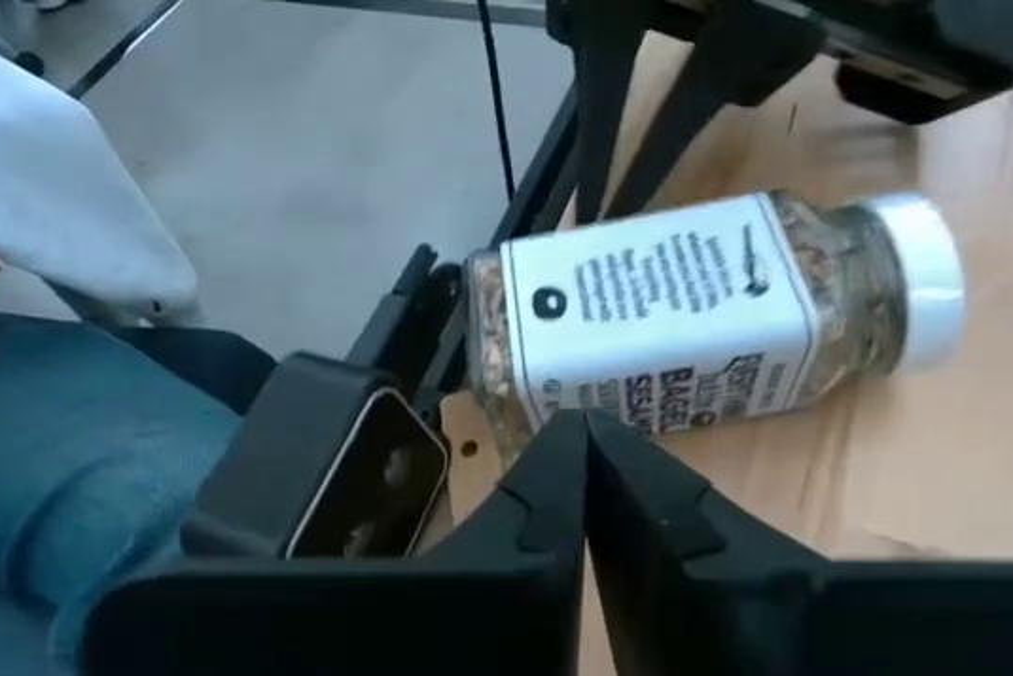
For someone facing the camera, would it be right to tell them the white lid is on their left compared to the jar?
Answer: yes
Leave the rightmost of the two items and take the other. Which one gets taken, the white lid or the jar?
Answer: the jar
